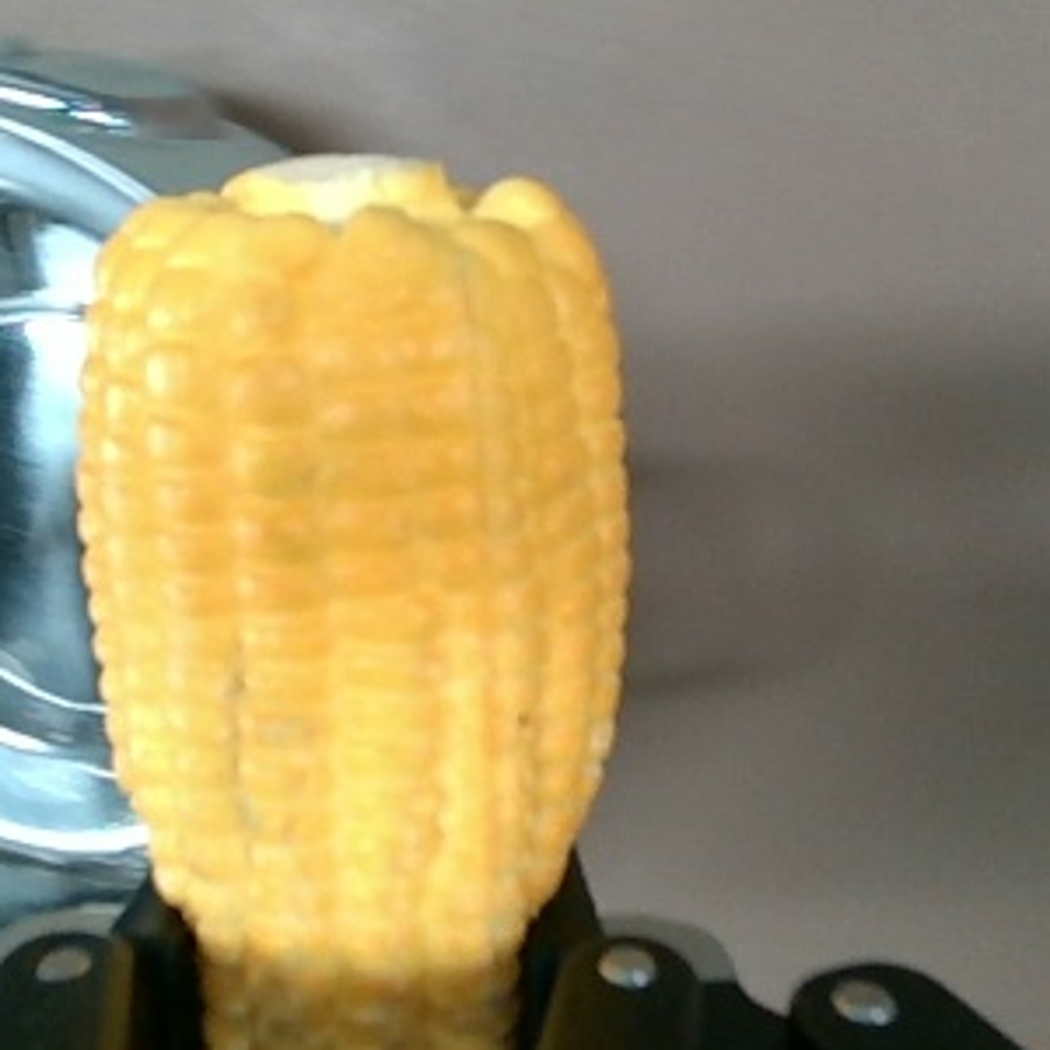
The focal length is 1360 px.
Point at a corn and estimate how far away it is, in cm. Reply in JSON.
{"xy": [355, 432], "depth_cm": 10.4}
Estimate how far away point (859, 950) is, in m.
0.40
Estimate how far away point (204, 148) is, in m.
0.31
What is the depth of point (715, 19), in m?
0.37
